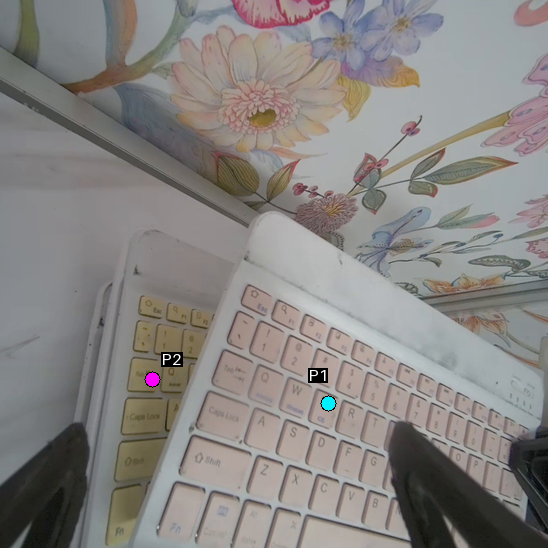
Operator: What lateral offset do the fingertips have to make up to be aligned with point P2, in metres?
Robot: left: 0.044 meters
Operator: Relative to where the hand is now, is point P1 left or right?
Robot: right
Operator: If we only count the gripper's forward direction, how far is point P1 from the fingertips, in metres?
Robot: 0.037 meters
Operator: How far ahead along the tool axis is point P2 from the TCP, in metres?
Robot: 0.050 meters
